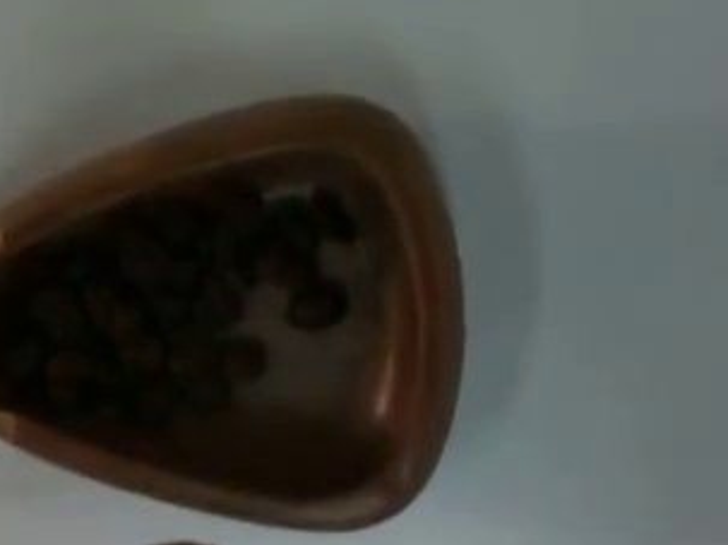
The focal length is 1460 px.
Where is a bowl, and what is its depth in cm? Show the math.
Location: (332, 438)
Opposite edges: (191, 123), (191, 505)
Size in the image = 505 - 123 = 382 px
Real size ≈ 6.7 cm
Depth = focal length * real size / size in the image = 1460 * 6.7 / 382 = 25.6 cm
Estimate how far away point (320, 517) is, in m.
0.26
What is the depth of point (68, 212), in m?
0.25
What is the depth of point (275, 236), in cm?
27.1
